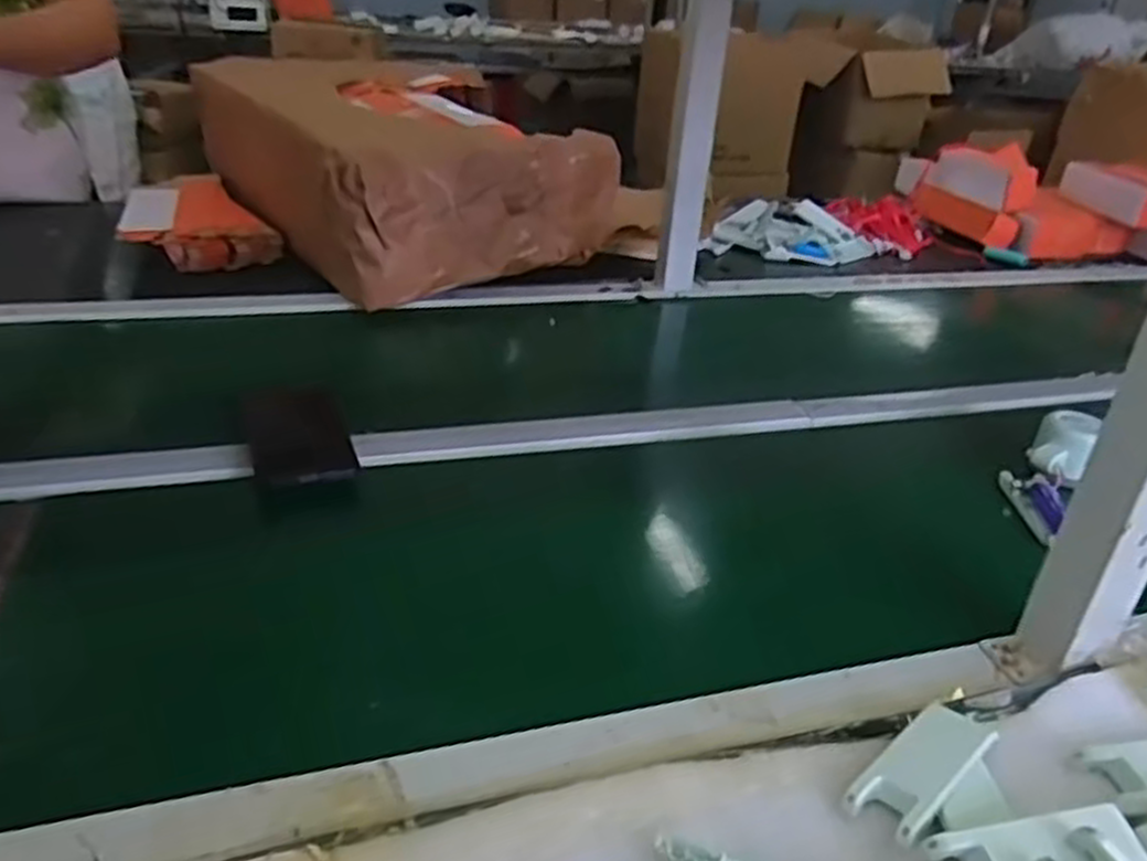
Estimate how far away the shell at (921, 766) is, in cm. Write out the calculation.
Endpoints: (988, 726), (898, 840)
Actual size ≈ 7.8 cm
Size in the image = sqrt((988 - 898)^2 + (840 - 726)^2) = 145 px
Focal length ≈ 860 px
Depth = focal length * actual size / size in the image = 860 * 7.8 / 145 = 46.3 cm
